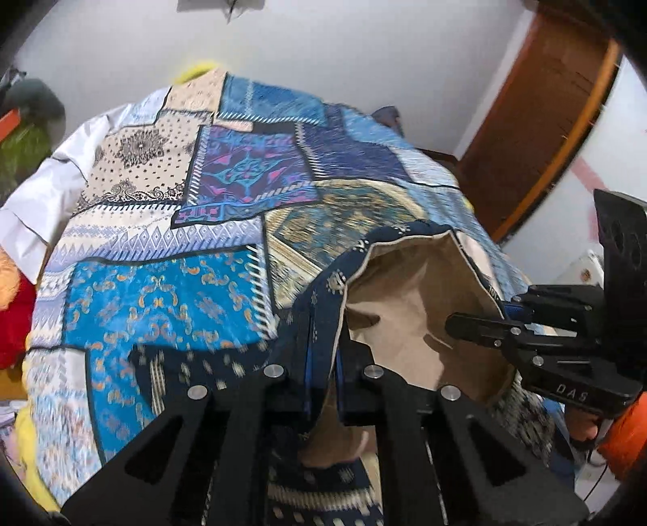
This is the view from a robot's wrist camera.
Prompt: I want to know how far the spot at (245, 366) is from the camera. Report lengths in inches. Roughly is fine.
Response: 9 in

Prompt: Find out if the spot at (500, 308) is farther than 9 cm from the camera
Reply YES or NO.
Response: YES

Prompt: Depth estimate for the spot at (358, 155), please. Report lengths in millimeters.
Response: 448 mm

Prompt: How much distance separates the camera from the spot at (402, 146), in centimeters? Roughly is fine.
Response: 56 cm

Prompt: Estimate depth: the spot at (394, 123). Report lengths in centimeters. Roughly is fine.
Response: 136 cm

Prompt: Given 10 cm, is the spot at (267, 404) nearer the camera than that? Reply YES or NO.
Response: YES

